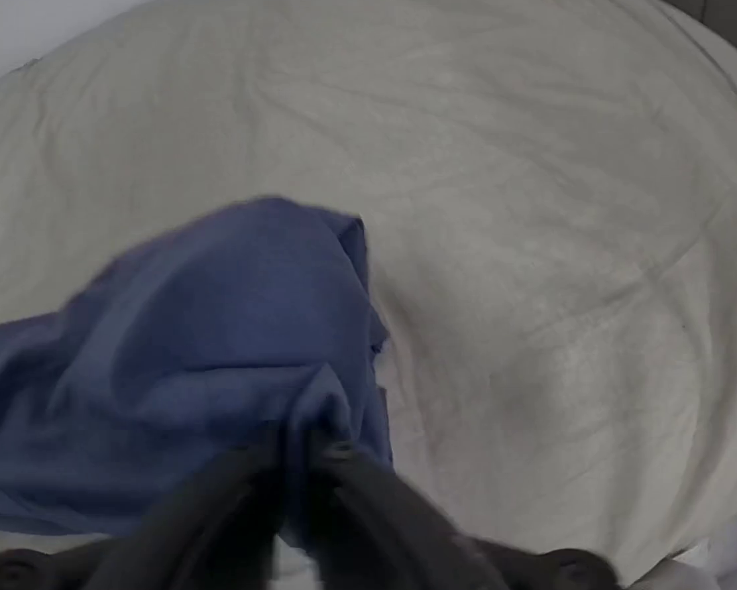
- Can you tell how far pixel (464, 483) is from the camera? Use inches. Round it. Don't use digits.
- Six inches.
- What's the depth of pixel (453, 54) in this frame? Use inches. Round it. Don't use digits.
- Eleven inches.
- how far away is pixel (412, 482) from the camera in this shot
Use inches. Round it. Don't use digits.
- Six inches.
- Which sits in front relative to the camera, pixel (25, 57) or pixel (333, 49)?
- Pixel (333, 49).
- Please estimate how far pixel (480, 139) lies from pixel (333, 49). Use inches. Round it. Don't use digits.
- Seven inches.
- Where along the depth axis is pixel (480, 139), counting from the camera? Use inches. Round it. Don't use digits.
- Nine inches.
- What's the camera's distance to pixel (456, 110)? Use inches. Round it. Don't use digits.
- Ten inches.
